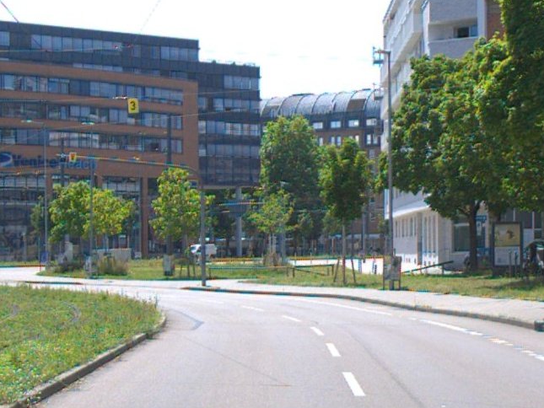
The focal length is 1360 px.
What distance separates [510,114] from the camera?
32.6m

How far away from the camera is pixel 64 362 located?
1677 centimetres

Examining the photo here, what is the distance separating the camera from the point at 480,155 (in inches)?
2055

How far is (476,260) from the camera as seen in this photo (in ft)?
236

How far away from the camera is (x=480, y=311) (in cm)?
3672

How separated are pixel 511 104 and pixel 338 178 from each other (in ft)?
87.2

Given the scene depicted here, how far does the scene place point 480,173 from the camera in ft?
166

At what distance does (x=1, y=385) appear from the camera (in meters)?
14.2

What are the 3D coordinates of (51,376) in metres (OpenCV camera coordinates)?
(-2.40, 1.80, 14.87)

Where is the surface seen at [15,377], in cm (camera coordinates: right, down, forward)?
(-294, 189, 1562)

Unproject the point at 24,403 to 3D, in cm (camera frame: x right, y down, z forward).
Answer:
(-232, 179, 1279)

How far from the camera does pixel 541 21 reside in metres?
32.8

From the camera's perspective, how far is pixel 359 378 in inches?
687
